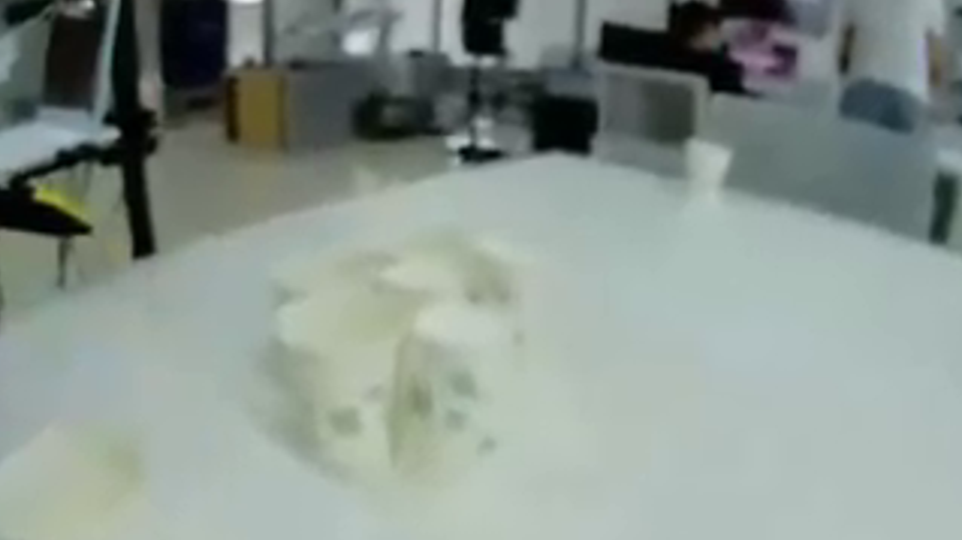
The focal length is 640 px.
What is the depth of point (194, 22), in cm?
479.0
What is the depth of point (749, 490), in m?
0.335
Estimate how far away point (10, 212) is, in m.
0.313
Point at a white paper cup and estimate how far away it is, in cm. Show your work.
Position in the image: (462, 345)
Edge pixels: (402, 387), (516, 397)
Span in the image = √((516 − 402)² + (397 − 387)²) = 114 px
Actual span ≈ 6.0 cm
Distance = focal length × actual span ÷ span in the image = 640 × 6.0 ÷ 114 = 33.7 cm
